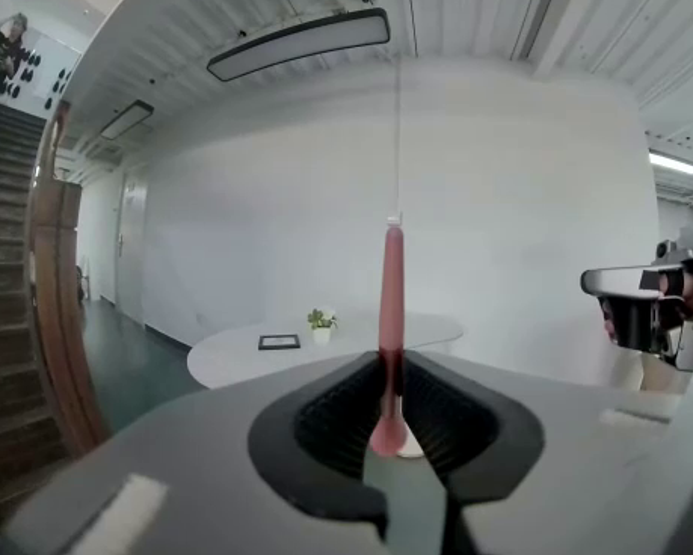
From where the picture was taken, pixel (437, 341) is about 0.94 metres away.
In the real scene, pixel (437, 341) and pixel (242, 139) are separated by 2.14 metres, point to point.
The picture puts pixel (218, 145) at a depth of 1.86 metres.
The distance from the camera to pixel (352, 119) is 1.40 metres.
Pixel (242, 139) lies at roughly 1.75 metres from the camera.
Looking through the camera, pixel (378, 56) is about 1.27 metres away.
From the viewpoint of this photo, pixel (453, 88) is 1.13 metres away.
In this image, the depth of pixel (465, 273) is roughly 1.27 metres.
